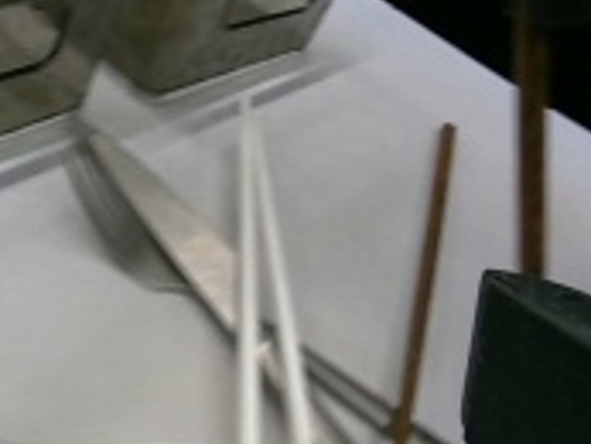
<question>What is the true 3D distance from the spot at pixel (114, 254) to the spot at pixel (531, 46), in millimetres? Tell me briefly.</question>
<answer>The distance is about 144 millimeters.</answer>
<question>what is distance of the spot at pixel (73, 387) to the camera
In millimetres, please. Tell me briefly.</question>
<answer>About 211 millimeters from the camera.</answer>
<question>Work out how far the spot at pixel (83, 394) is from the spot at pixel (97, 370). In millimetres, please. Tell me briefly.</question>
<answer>roughly 10 millimeters</answer>
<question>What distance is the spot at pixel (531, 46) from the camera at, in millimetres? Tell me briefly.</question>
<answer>193 millimeters from the camera.</answer>
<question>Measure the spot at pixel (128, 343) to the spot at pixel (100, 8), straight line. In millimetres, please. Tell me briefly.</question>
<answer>Best guess: 127 millimeters.</answer>
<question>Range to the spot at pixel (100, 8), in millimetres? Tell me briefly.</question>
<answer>Estimated at 273 millimeters.</answer>
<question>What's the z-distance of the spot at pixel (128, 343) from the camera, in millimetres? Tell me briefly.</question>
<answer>Estimated at 234 millimeters.</answer>
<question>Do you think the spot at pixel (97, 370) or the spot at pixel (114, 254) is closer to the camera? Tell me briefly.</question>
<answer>The nearer one is the spot at pixel (97, 370).</answer>
